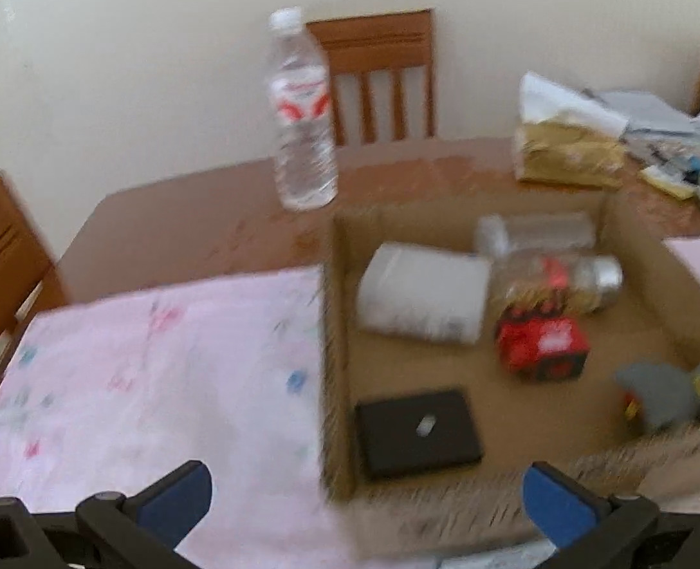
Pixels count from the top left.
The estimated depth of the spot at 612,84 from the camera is 1.229 m.
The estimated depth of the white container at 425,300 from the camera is 0.310 m.
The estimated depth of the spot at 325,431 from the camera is 0.204 m.
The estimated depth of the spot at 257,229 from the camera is 0.511 m.
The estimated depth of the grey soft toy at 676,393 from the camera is 0.220 m.
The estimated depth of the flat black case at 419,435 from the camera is 0.256 m.
